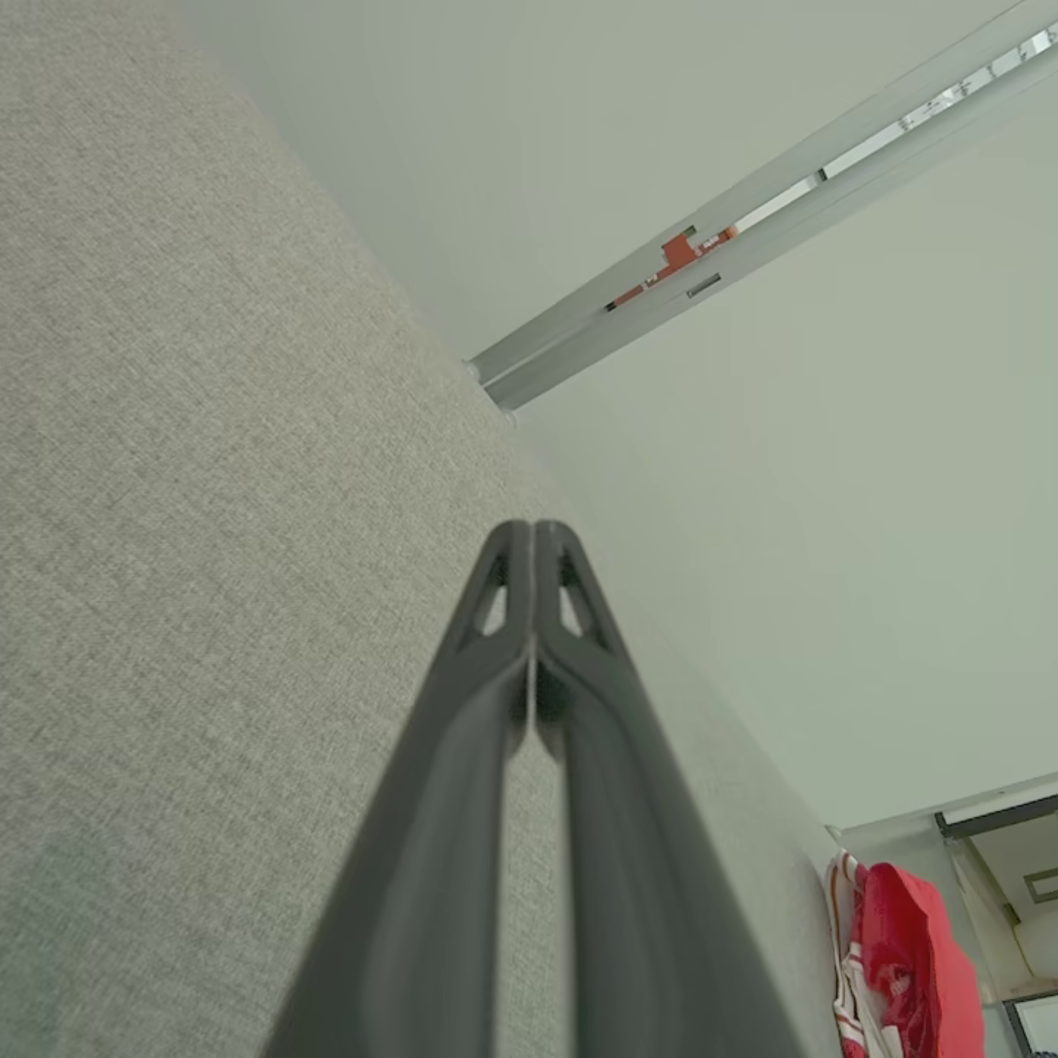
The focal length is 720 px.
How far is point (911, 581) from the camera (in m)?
0.88
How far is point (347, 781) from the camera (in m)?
0.21
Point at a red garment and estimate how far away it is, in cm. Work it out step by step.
Pixel: (923, 979)
Edge pixels: (867, 980), (959, 950)
Size in the image = sqrt((959 - 867)^2 + (980 - 950)^2) = 97 px
Real size ≈ 6.6 cm
Distance = focal length * real size / size in the image = 720 * 6.6 / 97 = 49.0 cm
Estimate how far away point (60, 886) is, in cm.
14.3
